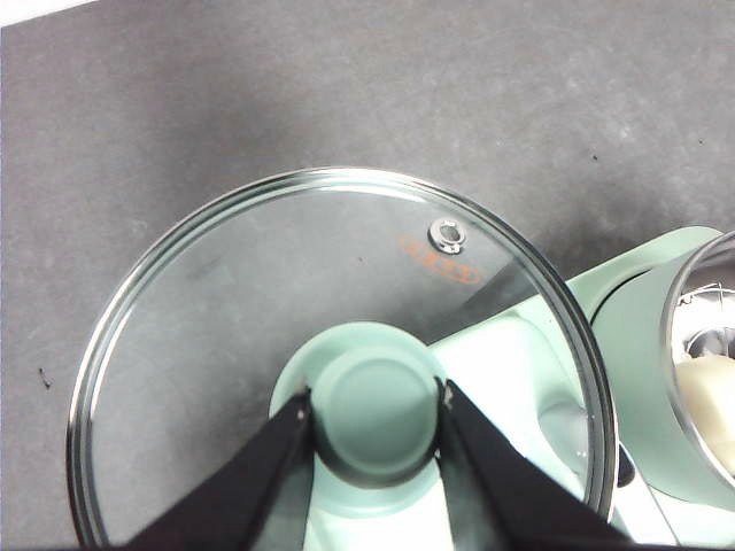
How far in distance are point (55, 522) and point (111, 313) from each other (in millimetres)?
269

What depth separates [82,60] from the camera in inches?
16.50

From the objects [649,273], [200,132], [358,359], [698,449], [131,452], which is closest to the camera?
[358,359]

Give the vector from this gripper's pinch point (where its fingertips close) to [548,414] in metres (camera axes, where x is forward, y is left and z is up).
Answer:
(0.168, -0.095, -0.048)

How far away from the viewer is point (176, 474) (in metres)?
0.347

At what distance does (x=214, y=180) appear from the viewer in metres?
0.406

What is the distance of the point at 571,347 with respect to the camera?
163 mm

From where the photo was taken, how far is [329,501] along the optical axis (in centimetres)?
11.3

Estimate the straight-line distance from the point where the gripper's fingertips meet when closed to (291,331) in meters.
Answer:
0.260

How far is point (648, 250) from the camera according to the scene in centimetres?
37.4

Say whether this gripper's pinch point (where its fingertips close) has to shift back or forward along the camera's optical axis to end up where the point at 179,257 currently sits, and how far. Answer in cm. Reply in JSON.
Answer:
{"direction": "forward", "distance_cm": 3.6}

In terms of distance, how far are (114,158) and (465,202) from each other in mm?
329

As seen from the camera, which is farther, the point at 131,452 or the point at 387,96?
the point at 387,96

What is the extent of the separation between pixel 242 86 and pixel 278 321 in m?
0.200

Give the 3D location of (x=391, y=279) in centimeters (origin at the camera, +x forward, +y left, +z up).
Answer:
(39.2, -1.1, -0.3)

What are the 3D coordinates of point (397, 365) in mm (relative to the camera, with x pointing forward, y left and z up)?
(111, -5, -19)

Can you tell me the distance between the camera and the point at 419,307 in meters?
0.386

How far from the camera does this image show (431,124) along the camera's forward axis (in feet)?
1.447

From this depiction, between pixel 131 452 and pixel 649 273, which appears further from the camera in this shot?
pixel 131 452

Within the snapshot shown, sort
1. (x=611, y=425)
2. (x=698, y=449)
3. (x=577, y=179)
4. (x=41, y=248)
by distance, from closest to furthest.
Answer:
(x=611, y=425)
(x=698, y=449)
(x=41, y=248)
(x=577, y=179)

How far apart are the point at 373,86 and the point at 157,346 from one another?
270mm

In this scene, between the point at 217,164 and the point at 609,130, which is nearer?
the point at 217,164

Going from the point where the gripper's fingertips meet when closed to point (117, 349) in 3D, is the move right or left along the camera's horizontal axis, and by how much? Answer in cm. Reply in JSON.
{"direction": "left", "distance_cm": 7.5}

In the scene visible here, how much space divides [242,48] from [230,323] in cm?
23.4

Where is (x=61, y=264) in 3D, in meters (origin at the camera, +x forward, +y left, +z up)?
(0.376, 0.225, 0.008)

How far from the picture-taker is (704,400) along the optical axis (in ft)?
0.908

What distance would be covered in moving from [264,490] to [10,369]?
1.181 feet
